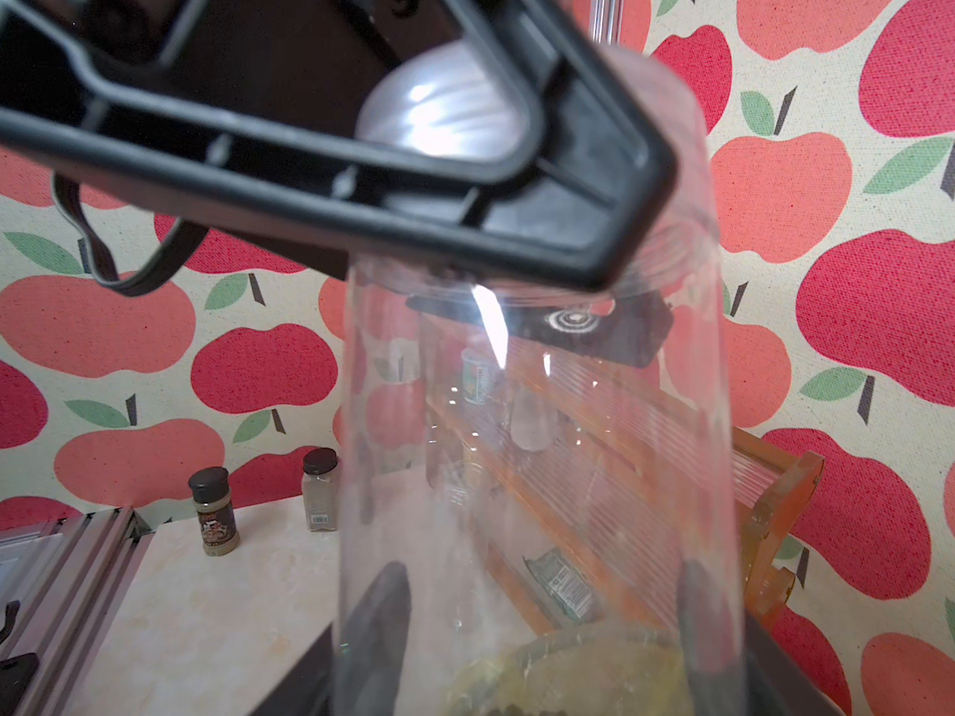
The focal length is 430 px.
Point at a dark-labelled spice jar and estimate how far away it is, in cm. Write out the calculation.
Pixel: (212, 489)
Edge pixels: (206, 468), (223, 553)
Apparent size = √((223 - 206)² + (553 - 468)²) = 87 px
Physical size ≈ 11.2 cm
Depth = focal length × physical size / apparent size = 430 × 11.2 / 87 = 55.4 cm
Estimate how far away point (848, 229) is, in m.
0.428
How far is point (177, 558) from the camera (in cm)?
56.2
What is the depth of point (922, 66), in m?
0.371
